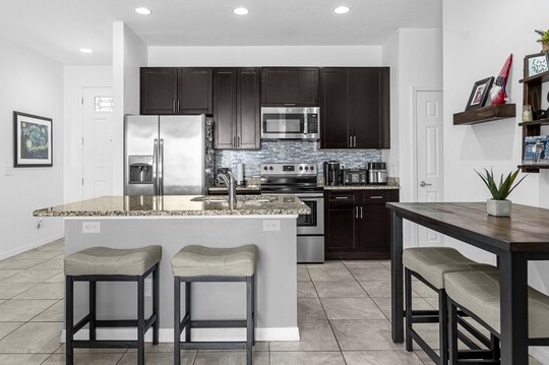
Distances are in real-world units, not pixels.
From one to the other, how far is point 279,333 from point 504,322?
1534 mm

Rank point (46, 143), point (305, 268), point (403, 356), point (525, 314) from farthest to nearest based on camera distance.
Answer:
point (46, 143) > point (305, 268) > point (403, 356) > point (525, 314)

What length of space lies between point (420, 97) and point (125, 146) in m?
3.61

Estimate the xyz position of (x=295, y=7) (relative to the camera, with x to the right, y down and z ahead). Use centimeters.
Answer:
(22, -183, 386)

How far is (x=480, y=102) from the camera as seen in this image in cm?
274

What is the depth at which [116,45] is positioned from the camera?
4.26 meters

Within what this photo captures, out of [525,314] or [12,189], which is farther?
[12,189]

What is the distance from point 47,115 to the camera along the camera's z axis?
5.58m

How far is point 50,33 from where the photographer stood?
4580 millimetres

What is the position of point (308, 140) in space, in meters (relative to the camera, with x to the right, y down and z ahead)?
(0.48, -0.59, 5.23)

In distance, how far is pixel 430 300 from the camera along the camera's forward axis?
131 inches

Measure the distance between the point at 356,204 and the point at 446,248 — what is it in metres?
2.33

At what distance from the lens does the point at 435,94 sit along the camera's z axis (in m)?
4.66

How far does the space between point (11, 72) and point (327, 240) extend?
4.65m

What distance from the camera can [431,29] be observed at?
456 cm

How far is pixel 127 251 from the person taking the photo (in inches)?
93.2

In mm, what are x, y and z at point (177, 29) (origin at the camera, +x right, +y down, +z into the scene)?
(-1175, -1847, 4465)

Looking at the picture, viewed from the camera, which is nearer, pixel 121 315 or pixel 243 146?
pixel 121 315

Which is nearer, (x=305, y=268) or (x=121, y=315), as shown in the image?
(x=121, y=315)

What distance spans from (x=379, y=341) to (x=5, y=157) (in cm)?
489

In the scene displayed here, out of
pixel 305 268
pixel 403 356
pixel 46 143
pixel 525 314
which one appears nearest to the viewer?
pixel 525 314

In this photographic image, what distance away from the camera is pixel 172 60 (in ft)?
16.7

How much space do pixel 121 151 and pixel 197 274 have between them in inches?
105
